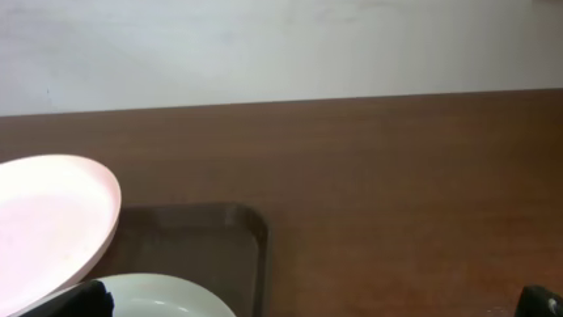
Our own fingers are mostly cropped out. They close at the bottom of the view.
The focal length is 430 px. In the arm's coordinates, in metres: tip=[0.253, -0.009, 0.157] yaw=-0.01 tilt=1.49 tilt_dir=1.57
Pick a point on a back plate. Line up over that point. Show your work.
Back plate: at (1, 244)
Where the gripper would land: below the picture
Gap right in the picture ≈ -0.279 m
Gap up in the picture ≈ 0.211 m
Picture right, in the arm's axes = (cos(yaw), sin(yaw)) = (cos(-0.01), sin(-0.01)) = (1.000, -0.010)
Picture up, in the arm's axes = (-sin(yaw), cos(yaw)) = (0.010, 1.000)
Move = gap right × picture right + gap up × picture up = -0.279 × (1.000, -0.010) + 0.211 × (0.010, 1.000) = (-0.277, 0.214) m
New position = tip + move = (0.253, -0.009) + (-0.277, 0.214) = (-0.024, 0.205) m
Length of the move = √((-0.277)² + 0.214²) = 0.350 m
Lined up before moving (within 0.02 m)? 0.350 ≥ 0.02, so no
